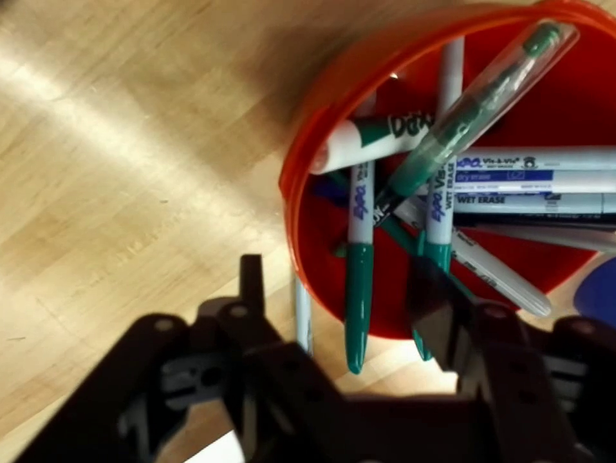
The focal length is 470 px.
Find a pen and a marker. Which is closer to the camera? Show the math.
Pen: at (528, 57), depth ≈ 14.2 cm
Marker: at (502, 158), depth ≈ 19.1 cm
Depths: 14.2 < 19.1
Answer: pen
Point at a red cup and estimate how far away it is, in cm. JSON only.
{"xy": [591, 105], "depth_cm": 18.6}
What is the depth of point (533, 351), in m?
0.100
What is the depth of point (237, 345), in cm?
10.9
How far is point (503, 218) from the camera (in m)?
0.211
